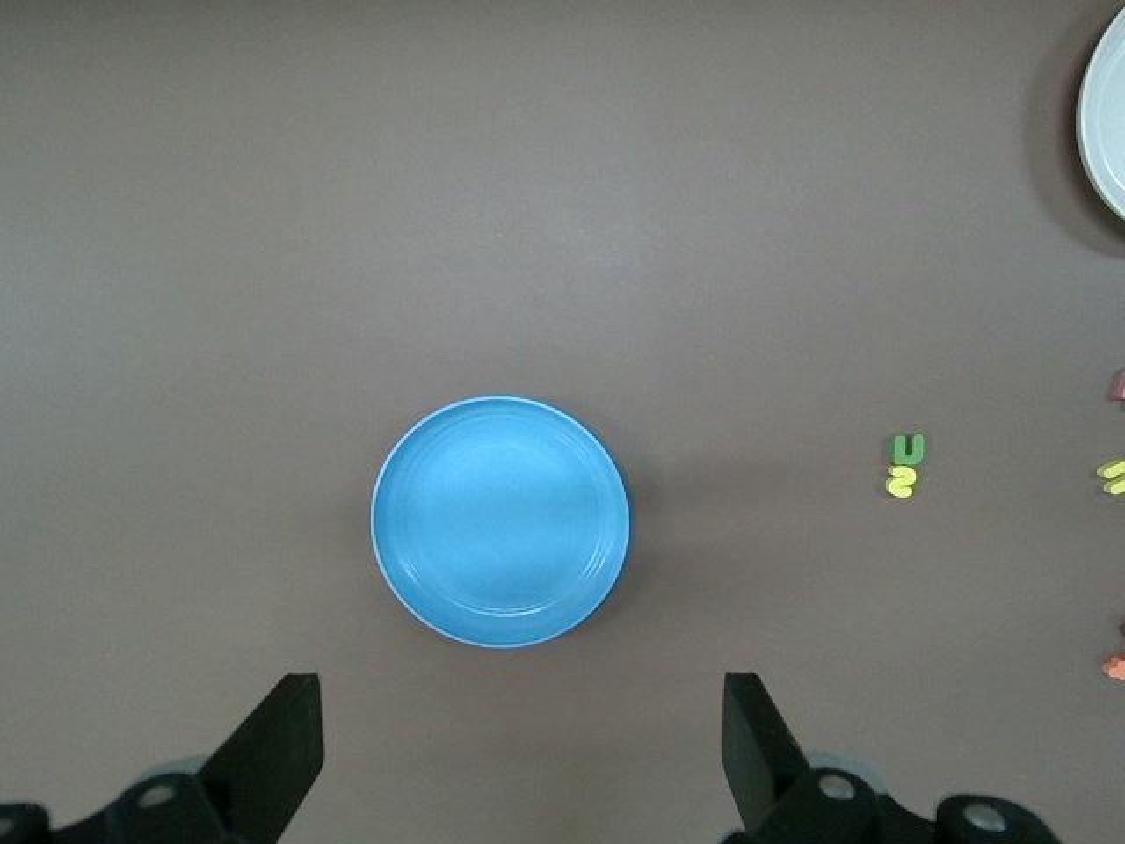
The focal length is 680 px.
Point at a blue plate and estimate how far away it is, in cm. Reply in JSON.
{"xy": [498, 502], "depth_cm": 53.8}
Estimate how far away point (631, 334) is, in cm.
52.7
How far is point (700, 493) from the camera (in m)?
0.541
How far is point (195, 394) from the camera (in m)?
0.536
